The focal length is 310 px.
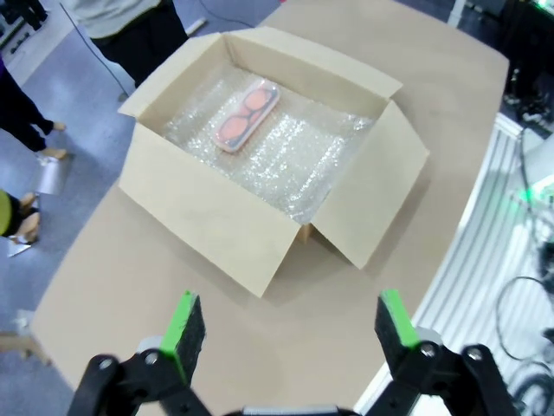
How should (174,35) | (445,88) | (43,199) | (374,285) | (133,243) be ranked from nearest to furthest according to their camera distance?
(374,285)
(133,243)
(445,88)
(174,35)
(43,199)

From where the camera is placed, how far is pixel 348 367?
43.5cm

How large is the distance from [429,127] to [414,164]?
5.13 inches

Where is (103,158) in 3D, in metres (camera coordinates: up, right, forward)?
(0.340, -1.079, 1.732)

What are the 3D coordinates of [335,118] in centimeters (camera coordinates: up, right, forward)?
(17.6, 10.9, 56.2)

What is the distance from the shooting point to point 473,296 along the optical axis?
58.2 centimetres

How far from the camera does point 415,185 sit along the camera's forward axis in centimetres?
52.0

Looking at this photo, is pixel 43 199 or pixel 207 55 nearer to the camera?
pixel 207 55

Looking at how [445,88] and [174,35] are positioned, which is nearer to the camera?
[445,88]

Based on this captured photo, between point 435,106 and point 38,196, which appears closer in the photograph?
point 435,106

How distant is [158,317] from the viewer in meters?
0.485

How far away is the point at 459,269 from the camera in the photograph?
1.995 feet

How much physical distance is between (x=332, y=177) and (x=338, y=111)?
14.5cm

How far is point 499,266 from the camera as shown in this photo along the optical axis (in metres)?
0.593

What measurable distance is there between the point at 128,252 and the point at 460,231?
701 mm

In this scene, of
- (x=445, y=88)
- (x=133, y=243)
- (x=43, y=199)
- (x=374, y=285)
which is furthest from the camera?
(x=43, y=199)

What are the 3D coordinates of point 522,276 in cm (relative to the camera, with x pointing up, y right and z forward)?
(-15.1, 58.6, 57.6)

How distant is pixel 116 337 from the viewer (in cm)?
47.9

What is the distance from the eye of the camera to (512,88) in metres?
1.502

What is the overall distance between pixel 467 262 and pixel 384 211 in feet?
1.057

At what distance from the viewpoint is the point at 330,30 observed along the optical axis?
664mm

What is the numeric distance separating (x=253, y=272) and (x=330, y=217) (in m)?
0.134

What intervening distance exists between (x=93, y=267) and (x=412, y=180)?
60.0cm
